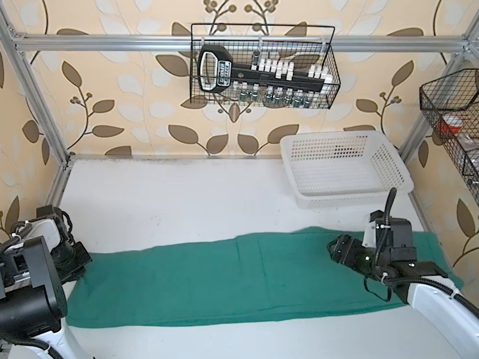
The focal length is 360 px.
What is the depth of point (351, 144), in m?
1.174
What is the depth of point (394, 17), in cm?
90.1
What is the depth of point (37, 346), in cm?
52.4
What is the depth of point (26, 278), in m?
0.546
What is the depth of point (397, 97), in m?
1.083
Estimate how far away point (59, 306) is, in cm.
51.6
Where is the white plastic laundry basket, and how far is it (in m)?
(353, 168), 1.198 m
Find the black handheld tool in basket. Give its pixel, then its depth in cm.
(217, 70), 86.2 cm
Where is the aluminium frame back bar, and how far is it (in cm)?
(23, 43), 92.7 cm
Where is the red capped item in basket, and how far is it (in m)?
(451, 121), 0.890 m
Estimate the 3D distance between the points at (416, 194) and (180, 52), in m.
0.890
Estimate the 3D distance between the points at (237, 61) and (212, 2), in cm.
16.2
